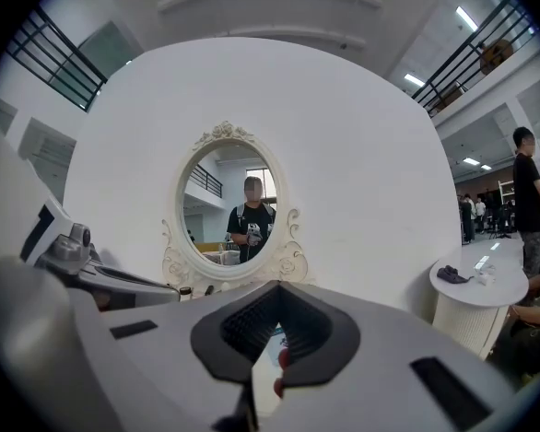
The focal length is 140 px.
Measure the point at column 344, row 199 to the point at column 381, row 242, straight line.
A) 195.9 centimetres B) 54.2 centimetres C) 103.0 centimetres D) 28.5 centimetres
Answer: D)
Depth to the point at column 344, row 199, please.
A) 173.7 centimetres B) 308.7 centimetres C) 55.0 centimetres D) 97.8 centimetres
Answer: C)
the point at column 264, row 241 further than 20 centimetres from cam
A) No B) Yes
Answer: B)
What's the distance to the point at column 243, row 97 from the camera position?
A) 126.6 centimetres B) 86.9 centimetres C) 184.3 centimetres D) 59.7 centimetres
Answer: D)
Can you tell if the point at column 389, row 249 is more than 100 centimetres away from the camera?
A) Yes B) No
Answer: B)
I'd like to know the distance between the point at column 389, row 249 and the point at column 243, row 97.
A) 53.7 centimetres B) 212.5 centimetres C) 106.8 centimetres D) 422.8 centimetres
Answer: C)
